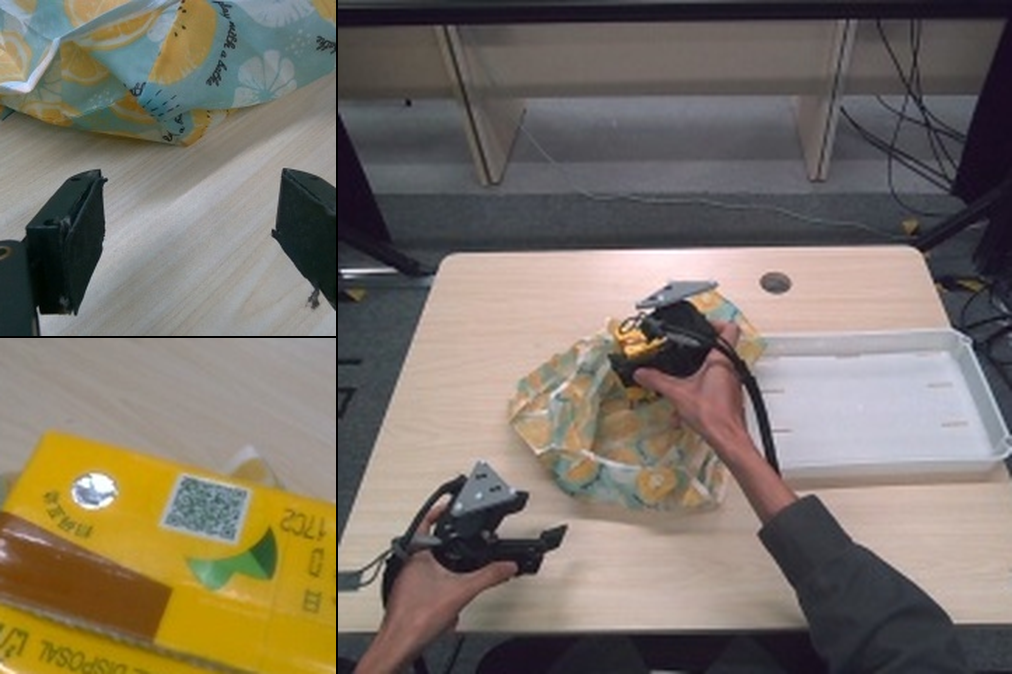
**Question:** What's the camera depth reading for the spot at pixel <138, 440>? A rough figure will do.
**Answer:** 32 centimeters

**Question:** Tell me the distance between the camera and the yellow drink carton at pixel <216, 660>. A rough figure will do.
**Answer:** 7 centimeters

**Question:** checking depth order, the spot at pixel <310, 368> or the spot at pixel <257, 447> nearer the camera?
**Answer:** the spot at pixel <257, 447>

